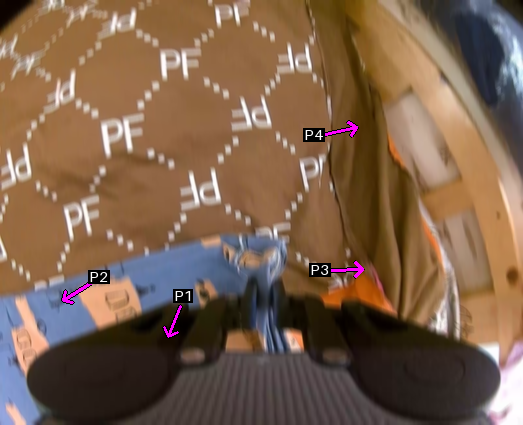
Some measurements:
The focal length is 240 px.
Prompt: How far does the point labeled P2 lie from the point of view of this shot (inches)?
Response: Approx. 4.9 in

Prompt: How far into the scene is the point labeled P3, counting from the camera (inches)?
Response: Approx. 8.0 in

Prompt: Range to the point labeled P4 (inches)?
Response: Approx. 8.8 in

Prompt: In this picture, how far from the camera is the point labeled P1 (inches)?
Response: Approx. 2.7 in

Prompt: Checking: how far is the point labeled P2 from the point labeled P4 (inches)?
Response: Approx. 11.9 in

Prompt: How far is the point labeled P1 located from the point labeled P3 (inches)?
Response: Approx. 7.1 in

